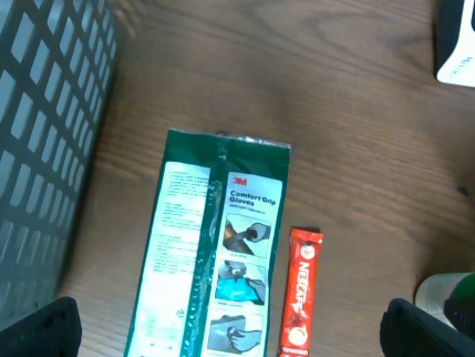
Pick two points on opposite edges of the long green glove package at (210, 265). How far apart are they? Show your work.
Actual span ≈ 13.0 cm
Edge pixels: (144, 258), (272, 273)
Apparent span = √((272 - 144)² + (273 - 258)²) = 129 px
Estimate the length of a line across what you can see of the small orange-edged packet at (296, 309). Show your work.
Actual span ≈ 2.9 cm
Edge pixels: (284, 308), (312, 311)
Apparent span = √((312 - 284)² + (311 - 308)²) = 28 px
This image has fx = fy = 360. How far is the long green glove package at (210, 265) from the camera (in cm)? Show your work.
Distance = focal length · actual span / apparent span = 360 · 13.0 / 129 = 36.3 cm
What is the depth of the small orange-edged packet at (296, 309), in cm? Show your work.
Distance = focal length · actual span / apparent span = 360 · 2.9 / 28 = 37.3 cm
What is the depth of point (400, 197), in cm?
40.5
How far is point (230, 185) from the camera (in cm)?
38.4
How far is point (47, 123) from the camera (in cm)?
24.0
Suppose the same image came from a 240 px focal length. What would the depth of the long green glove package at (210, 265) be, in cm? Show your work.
Distance = focal length · actual span / apparent span = 240 · 13.0 / 129 = 24.2 cm
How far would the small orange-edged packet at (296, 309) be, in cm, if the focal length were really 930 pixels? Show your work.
Distance = focal length · actual span / apparent span = 930 · 2.9 / 28 = 96.3 cm
